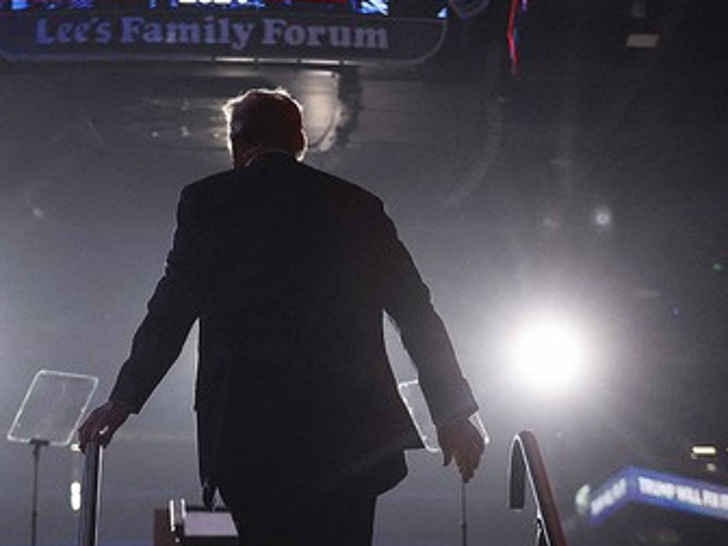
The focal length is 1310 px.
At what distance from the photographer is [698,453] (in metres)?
26.6

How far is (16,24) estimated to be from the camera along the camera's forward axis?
21.6 feet

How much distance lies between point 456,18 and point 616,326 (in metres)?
13.0

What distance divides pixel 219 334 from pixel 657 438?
2106 cm

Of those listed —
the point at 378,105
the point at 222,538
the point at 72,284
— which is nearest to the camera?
the point at 222,538

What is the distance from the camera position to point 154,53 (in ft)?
21.7

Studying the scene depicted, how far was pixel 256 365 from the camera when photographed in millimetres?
3376

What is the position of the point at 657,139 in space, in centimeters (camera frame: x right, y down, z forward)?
(323, -147, 1484)

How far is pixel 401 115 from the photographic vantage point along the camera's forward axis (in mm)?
11200

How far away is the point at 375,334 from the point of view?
3553 millimetres

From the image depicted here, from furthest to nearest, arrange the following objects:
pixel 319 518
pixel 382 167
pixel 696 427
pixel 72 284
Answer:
pixel 696 427 > pixel 72 284 > pixel 382 167 > pixel 319 518

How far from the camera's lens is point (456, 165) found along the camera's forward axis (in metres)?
12.5

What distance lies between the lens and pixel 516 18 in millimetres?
7859

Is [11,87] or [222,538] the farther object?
[11,87]

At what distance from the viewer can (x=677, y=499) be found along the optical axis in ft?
59.8

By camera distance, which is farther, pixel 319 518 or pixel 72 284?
pixel 72 284

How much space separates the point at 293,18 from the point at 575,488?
1741 cm

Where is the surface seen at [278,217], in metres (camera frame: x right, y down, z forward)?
(-0.23, -0.15, 3.55)

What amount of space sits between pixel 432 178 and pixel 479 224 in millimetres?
4513

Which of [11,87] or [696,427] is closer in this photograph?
[11,87]

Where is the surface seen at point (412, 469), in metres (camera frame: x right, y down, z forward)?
(0.82, 3.35, 22.53)

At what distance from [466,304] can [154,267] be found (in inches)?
186

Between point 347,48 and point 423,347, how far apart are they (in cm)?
340
